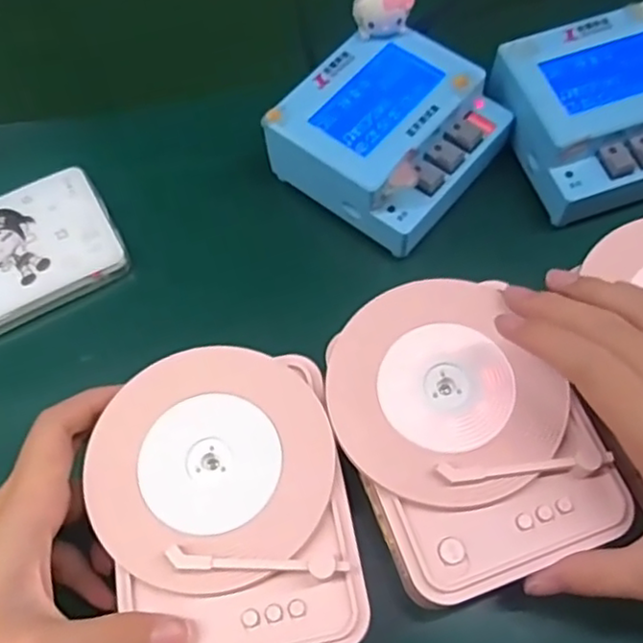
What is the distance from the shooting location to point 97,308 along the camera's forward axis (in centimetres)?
35.6

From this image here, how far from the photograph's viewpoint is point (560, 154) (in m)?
0.338

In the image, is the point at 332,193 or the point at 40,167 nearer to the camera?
the point at 332,193

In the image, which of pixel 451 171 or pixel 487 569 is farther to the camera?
pixel 451 171

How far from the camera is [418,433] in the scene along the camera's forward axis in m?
0.265

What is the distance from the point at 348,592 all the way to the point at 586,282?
16.3cm

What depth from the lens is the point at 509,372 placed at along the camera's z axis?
0.276 metres

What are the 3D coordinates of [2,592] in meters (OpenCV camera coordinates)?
(-0.113, 0.096, 0.228)

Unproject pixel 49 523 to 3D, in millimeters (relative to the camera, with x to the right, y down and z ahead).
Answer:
(-104, 78, 248)

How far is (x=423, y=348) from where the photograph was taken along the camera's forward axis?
28.3 cm

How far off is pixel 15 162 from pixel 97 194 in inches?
2.30

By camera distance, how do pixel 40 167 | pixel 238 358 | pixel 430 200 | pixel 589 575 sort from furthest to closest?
pixel 40 167 → pixel 430 200 → pixel 238 358 → pixel 589 575

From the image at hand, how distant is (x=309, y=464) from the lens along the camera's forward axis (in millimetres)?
263

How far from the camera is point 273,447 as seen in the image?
0.269m

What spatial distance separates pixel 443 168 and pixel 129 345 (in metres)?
0.193

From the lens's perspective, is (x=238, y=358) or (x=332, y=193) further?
(x=332, y=193)

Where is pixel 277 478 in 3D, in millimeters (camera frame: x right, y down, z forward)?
(-18, 65, 263)

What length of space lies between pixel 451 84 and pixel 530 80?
0.042 metres

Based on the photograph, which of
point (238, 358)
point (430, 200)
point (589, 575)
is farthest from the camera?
point (430, 200)

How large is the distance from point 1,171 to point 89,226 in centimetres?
7.6

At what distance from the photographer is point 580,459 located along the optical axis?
0.824 feet

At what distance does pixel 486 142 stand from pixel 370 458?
0.637 ft

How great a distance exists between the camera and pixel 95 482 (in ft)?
0.870
